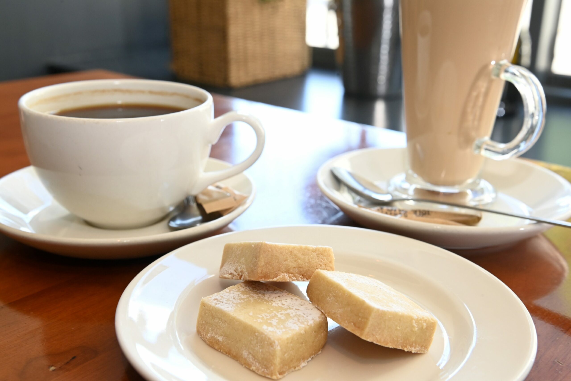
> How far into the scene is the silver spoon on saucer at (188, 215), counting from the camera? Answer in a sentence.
The silver spoon on saucer at (188, 215) appears at a camera distance of 44.1 cm.
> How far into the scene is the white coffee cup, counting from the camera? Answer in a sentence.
The white coffee cup appears at a camera distance of 40.7 cm.
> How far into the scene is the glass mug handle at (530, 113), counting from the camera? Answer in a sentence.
The glass mug handle at (530, 113) appears at a camera distance of 46.1 cm.
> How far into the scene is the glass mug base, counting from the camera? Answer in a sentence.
The glass mug base appears at a camera distance of 49.3 cm.
